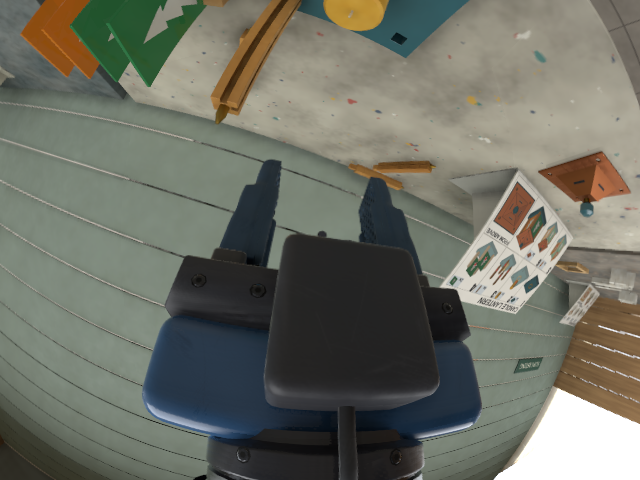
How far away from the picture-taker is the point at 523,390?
1070mm

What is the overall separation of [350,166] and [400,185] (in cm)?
15.2

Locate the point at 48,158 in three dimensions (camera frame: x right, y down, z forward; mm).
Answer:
(-874, -262, 446)

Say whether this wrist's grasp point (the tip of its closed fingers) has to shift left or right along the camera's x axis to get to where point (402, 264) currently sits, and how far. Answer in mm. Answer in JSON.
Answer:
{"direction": "right", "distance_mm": 17}

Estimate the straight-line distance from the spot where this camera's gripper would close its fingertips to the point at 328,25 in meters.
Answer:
0.219

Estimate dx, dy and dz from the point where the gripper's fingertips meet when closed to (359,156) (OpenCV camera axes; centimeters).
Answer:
(9.5, -17.1, 43.7)

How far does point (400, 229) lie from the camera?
116 mm

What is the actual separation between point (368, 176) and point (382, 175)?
0.130ft

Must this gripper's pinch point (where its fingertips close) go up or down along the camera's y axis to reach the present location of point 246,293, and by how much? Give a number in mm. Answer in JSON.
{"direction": "down", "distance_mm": 48}

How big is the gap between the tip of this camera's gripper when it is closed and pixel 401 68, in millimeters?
229

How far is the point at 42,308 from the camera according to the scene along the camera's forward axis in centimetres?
45.5

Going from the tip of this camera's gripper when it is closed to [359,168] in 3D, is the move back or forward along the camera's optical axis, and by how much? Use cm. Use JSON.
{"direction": "forward", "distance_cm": 49.1}

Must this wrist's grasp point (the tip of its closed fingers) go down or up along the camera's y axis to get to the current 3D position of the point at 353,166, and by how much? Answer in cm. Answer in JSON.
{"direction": "up", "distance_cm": 16.1}

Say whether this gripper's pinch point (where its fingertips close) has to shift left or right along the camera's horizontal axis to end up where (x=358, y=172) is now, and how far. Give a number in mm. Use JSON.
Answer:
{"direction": "right", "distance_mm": 101}

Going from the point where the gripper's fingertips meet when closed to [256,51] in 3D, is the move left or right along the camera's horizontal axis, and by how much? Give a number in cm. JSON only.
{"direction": "left", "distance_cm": 4.7}

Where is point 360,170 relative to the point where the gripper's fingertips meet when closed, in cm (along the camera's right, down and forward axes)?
(10.5, -15.0, 49.1)

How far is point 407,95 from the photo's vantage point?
0.305 meters

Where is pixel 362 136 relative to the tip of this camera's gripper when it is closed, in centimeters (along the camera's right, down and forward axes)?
(8.5, -17.8, 32.8)

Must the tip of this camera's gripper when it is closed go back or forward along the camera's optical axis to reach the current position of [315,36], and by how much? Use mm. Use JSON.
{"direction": "forward", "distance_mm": 84}
